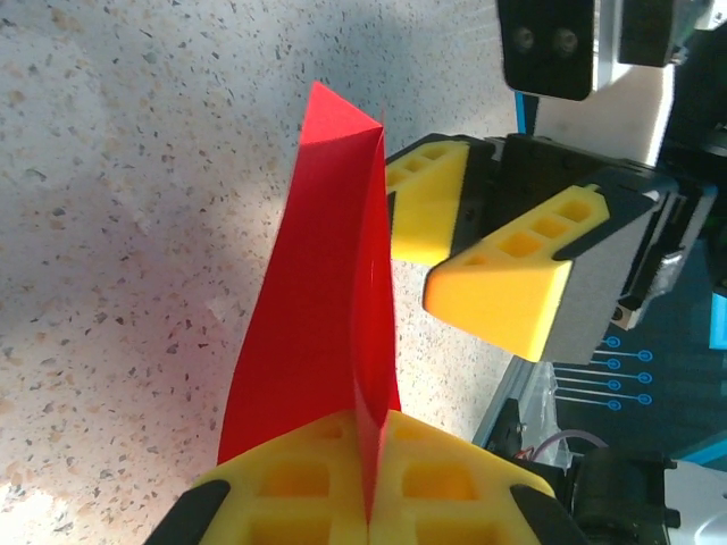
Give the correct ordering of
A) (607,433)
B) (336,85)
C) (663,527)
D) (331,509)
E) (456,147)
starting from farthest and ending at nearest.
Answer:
(607,433)
(663,527)
(336,85)
(456,147)
(331,509)

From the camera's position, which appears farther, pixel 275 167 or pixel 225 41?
pixel 275 167

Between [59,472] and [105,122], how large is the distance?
10.0cm

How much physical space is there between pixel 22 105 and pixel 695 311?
690 millimetres

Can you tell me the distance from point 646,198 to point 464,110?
10.29 inches

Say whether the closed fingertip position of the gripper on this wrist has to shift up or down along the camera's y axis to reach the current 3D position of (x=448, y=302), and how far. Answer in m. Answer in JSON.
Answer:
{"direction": "up", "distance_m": 0.025}

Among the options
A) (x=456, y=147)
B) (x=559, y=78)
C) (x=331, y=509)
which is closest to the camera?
(x=331, y=509)

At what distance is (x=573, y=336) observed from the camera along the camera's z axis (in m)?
0.140

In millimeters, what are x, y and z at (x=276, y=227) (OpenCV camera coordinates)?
(-37, -19, 189)

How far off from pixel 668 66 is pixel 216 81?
0.160m

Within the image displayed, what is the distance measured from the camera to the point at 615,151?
169 mm

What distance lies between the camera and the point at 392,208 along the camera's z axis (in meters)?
0.168

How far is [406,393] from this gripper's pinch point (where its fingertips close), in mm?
203

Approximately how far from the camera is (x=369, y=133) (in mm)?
108

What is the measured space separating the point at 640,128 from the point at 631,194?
3.9 centimetres

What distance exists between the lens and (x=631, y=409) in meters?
0.645

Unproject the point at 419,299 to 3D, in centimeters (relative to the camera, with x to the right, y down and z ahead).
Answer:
(3.9, 1.9, 30.4)

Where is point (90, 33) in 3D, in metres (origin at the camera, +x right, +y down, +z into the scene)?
(-0.078, -0.068, 0.126)

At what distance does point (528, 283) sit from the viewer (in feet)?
0.404

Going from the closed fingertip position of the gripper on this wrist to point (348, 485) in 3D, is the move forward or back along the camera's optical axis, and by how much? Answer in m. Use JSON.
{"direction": "back", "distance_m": 0.032}

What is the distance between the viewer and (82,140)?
4.89 inches

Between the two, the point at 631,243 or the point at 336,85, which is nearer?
the point at 631,243

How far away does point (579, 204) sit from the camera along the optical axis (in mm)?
140

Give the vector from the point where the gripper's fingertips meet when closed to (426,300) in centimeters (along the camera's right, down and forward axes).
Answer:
(1.8, -2.6, 4.1)

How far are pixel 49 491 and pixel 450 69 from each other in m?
0.351

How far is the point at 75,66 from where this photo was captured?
0.122m
